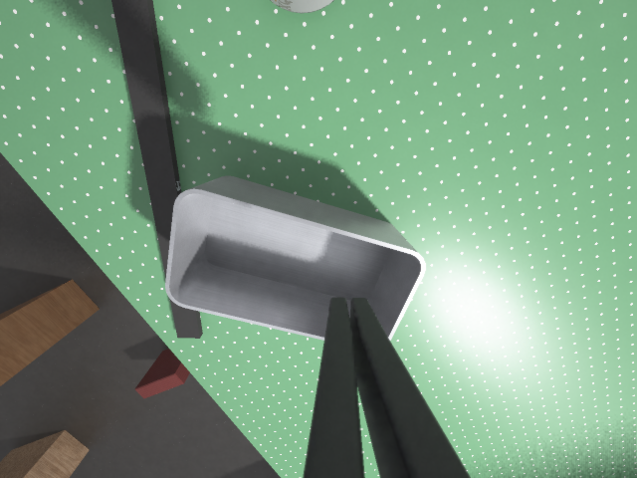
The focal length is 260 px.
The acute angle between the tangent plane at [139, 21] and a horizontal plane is 0°.
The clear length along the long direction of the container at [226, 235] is 0.118 metres.
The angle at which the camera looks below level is 69°.
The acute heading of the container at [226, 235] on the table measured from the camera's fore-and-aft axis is 71°.
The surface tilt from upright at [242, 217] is 90°.
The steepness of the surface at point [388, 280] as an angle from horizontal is 90°.
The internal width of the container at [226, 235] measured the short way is 0.060 metres.
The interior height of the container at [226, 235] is 0.044 metres.
